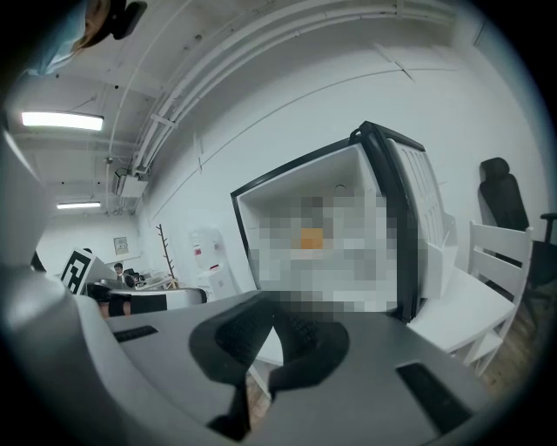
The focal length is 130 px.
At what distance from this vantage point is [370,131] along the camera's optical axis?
0.20m

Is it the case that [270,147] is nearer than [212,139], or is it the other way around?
[270,147]

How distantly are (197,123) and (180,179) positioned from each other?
86.8cm

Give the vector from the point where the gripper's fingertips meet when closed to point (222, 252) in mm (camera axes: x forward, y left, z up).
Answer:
(1258, 581, -243)

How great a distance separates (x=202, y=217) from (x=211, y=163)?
2.125 ft

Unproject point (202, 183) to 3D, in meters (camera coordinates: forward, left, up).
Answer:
(1.448, 0.902, 0.509)

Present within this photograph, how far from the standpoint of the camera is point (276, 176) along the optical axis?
340 mm

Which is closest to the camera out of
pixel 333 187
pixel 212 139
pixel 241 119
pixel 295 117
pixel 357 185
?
pixel 357 185

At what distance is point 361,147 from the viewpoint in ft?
0.80

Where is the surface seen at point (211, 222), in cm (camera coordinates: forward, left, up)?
(139.8, 72.4, 2.8)

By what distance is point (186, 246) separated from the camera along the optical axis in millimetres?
1649

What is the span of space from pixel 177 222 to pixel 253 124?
171.8cm

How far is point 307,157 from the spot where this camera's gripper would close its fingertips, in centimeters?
30.4

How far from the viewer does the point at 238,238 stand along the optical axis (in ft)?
4.10

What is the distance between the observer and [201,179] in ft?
4.77

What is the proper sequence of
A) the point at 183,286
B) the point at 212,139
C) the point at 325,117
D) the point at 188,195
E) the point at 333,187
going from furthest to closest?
the point at 183,286, the point at 188,195, the point at 212,139, the point at 325,117, the point at 333,187

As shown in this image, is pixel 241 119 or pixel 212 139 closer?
pixel 241 119

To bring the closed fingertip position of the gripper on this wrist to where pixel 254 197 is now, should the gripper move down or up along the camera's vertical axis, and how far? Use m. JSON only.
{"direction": "up", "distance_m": 0.145}

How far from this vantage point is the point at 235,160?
121.2 cm

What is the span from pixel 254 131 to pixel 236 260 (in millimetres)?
1276

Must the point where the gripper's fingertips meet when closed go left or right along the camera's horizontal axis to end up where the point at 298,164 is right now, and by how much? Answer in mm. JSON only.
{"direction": "right", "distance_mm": 61}

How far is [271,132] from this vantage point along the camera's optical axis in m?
1.02

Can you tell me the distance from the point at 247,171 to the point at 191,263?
1448 mm

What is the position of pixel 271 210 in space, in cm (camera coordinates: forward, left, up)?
(57.2, 1.9, 6.4)

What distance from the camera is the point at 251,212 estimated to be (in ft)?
1.46

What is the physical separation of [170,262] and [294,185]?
2.54 m

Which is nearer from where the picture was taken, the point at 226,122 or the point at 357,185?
the point at 357,185
